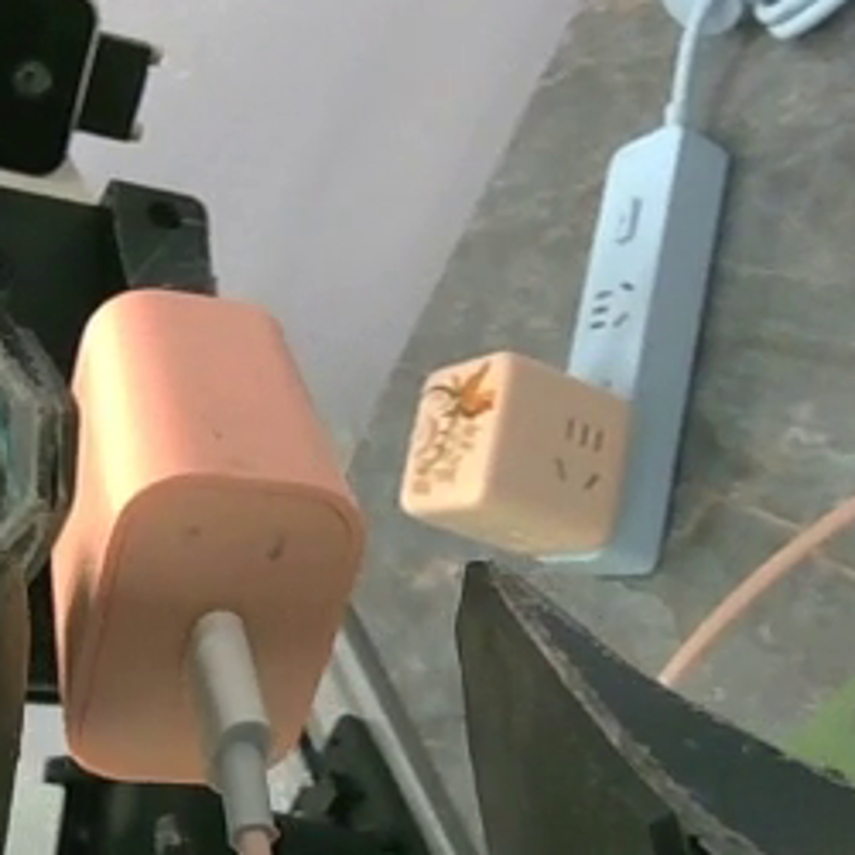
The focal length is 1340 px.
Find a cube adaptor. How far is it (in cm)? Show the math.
Location: (521, 456)
Edges: (412, 428), (621, 480)
Size in the image = √((621 - 412)² + (480 - 428)²) = 215 px
Real size ≈ 7.6 cm
Depth = focal length · real size / size in the image = 1340 · 7.6 / 215 = 47.4 cm
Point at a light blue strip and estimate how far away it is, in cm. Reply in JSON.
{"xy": [648, 350], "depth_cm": 48.9}
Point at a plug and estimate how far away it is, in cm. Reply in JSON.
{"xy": [196, 521], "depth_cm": 13.7}
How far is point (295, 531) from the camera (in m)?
0.139
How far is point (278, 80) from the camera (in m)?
0.718
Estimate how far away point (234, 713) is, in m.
0.134
